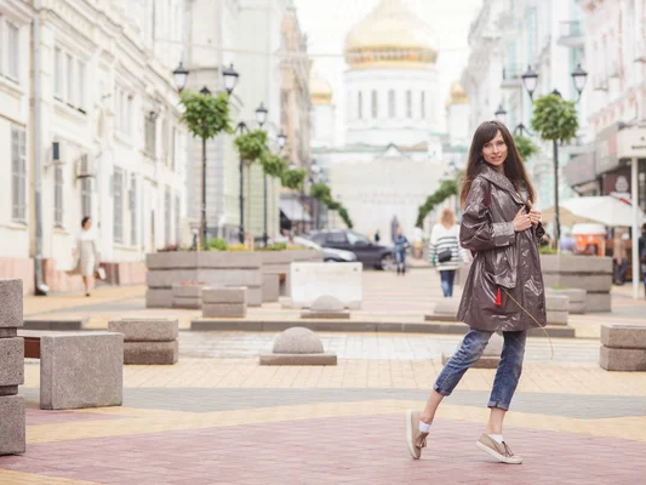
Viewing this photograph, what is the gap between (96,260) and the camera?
33005mm

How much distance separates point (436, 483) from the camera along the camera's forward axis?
698cm

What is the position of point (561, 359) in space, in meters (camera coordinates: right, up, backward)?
(2.52, -1.23, -15.45)

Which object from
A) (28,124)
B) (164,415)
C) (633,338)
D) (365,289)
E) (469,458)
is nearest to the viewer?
(469,458)

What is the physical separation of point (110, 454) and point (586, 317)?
53.5 feet

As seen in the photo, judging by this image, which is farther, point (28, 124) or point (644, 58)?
point (644, 58)

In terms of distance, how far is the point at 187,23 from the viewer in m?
58.6

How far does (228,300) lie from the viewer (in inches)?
823

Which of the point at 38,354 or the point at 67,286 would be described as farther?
the point at 67,286

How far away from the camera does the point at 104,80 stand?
128ft

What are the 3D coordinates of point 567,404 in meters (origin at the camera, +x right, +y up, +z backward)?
(1.83, -1.21, -10.96)

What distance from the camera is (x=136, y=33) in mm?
43665

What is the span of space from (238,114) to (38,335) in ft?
187

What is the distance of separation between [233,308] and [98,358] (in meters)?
10.7

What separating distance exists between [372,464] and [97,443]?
1749mm

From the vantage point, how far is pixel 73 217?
3495 centimetres

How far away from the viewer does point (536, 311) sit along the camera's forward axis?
25.7 ft

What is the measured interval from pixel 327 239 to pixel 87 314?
37.0 m

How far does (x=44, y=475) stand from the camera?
283 inches

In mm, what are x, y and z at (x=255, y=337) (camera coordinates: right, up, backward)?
(-855, -1198, -18491)

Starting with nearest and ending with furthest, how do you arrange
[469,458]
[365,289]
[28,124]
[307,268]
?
[469,458] < [307,268] < [28,124] < [365,289]

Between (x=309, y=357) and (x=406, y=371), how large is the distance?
3.35ft

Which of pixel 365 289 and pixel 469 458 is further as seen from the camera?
pixel 365 289
